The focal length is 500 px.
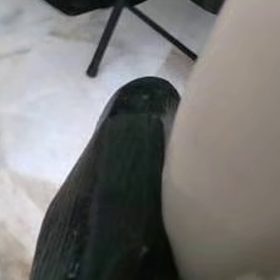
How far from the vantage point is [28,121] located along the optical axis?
1.016m

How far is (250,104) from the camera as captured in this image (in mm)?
63

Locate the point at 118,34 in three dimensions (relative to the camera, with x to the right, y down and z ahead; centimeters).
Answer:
(-5.2, -25.2, 117.8)

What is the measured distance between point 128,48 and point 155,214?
1.101m

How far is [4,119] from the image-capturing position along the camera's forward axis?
3.358ft

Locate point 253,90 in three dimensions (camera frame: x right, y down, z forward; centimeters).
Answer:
(1.4, -0.6, 6.2)

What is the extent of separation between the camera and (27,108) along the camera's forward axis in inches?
40.98

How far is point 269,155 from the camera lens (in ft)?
0.210

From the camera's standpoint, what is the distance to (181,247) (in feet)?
0.229

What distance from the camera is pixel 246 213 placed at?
70 millimetres

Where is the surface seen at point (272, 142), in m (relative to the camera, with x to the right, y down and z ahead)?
(0.017, 0.000, 0.063)

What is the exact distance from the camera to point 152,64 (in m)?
1.105

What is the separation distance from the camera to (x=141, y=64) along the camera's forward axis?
3.632 ft
